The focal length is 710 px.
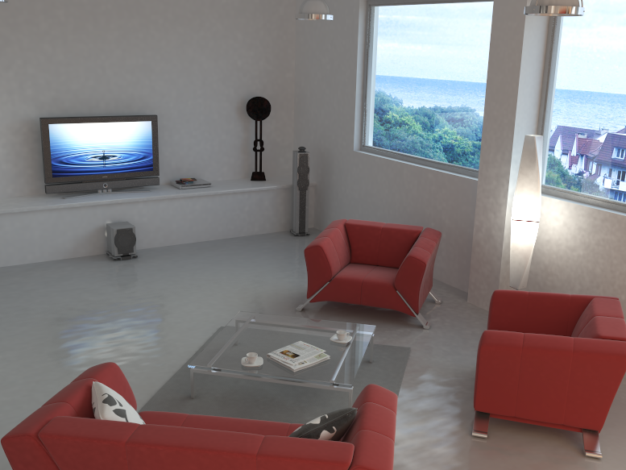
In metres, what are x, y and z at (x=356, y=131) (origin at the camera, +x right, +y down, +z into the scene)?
(0.55, -1.30, 8.93)

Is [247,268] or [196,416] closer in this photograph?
[196,416]

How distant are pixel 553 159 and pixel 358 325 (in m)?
2.43

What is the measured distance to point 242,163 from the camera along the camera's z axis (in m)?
9.88

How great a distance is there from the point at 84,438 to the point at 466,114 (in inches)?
211

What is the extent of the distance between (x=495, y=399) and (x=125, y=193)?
561 centimetres

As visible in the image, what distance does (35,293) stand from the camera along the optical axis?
23.5 feet

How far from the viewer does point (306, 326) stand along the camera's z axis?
5.70m

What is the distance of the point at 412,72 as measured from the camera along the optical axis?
317 inches

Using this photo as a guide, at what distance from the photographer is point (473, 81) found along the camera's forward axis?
7.25 m

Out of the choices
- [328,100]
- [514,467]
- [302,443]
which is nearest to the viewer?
[302,443]

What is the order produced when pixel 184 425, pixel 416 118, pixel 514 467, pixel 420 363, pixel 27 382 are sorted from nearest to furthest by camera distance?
pixel 184 425, pixel 514 467, pixel 27 382, pixel 420 363, pixel 416 118

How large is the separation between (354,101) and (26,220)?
4053mm

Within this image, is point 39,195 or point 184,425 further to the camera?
point 39,195

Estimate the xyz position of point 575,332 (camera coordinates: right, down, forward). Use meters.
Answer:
(1.89, 0.70, 5.07)

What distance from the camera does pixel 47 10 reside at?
26.7 ft

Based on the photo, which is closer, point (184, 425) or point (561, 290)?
point (184, 425)

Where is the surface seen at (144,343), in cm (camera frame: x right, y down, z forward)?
(-142, 91, 605)

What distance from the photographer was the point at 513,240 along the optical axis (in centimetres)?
622

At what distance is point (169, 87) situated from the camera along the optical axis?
358 inches

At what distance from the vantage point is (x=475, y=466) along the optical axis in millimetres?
4350

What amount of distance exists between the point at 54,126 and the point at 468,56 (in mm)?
4677

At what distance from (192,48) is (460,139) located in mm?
3734
